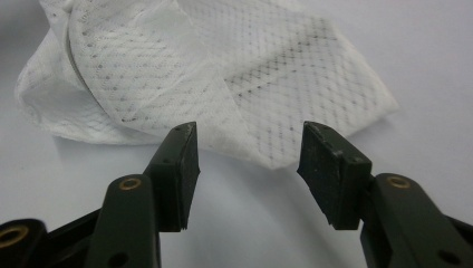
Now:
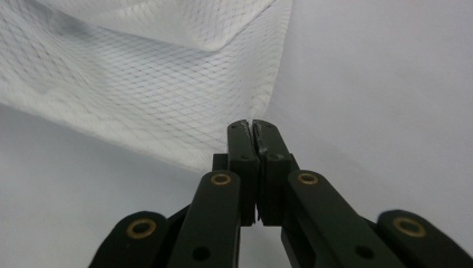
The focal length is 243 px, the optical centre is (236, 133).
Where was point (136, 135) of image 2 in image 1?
hidden
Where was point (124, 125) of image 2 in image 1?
hidden
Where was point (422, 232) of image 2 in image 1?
on the gripper
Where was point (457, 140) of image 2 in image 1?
out of view
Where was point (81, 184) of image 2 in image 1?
hidden
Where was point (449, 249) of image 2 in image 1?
on the gripper
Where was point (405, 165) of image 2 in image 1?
out of view
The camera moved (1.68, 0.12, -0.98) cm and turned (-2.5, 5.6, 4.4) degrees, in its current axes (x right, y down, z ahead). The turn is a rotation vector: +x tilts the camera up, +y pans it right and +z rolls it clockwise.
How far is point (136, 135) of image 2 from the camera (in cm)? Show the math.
Match in image 1: hidden, so can't triangulate
Depth: about 13.8 cm
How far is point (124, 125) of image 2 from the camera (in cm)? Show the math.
Match in image 1: hidden, so can't triangulate
Depth: about 14.4 cm
